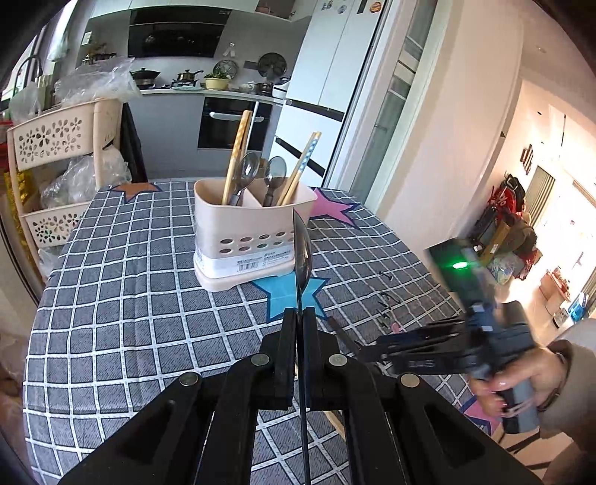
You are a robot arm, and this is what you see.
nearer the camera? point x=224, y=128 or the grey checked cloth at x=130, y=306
I'd say the grey checked cloth at x=130, y=306.
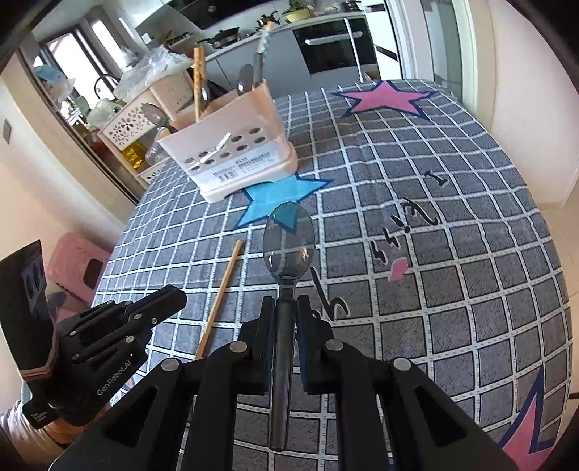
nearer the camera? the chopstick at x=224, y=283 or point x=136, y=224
I'd say the chopstick at x=224, y=283.
